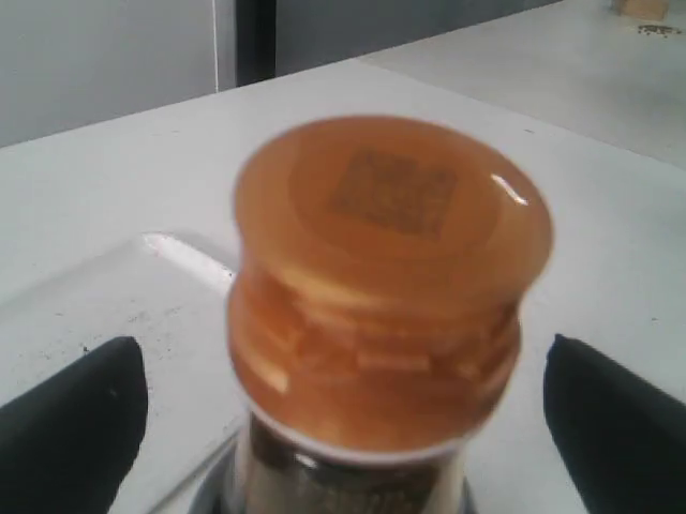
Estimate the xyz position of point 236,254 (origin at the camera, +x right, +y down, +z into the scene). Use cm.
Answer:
(-8.8, 1.7, 44.1)

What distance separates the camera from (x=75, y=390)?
0.300 ft

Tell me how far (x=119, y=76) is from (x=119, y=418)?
1075 mm

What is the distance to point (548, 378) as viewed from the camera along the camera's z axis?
0.120 m

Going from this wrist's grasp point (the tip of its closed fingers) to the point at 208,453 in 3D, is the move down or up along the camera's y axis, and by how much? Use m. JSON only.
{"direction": "down", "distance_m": 0.089}

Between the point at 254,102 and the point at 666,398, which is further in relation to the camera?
the point at 254,102

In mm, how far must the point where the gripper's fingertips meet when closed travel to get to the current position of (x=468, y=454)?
216

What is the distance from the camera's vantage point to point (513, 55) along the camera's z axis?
1063 mm

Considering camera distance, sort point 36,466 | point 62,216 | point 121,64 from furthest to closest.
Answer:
point 121,64 > point 62,216 > point 36,466

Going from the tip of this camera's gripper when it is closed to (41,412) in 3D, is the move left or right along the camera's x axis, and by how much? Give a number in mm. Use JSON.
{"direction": "left", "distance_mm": 49}

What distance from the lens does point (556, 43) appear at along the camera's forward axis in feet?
3.863

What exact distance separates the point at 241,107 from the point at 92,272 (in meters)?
0.360

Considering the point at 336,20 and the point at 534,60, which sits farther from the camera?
the point at 336,20

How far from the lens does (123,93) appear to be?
3.497 feet

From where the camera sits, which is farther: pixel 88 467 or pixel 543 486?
pixel 543 486

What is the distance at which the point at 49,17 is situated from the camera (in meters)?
0.913

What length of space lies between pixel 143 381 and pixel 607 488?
0.094 meters

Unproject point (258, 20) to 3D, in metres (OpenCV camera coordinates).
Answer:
(-0.184, -0.475, 1.186)

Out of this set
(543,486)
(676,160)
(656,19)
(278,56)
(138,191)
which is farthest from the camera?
(656,19)

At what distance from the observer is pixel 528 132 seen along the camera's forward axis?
0.715 m

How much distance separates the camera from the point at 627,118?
80.1 cm

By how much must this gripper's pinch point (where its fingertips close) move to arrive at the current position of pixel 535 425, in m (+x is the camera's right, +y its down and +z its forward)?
(0.115, 0.084, 0.201)

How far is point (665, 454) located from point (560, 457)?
9.98 inches

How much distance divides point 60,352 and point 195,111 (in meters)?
0.408

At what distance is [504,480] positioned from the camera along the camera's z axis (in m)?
0.289

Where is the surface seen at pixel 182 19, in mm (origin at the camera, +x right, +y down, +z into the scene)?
(-321, -433, 1077)

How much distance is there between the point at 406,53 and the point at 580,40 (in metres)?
0.491
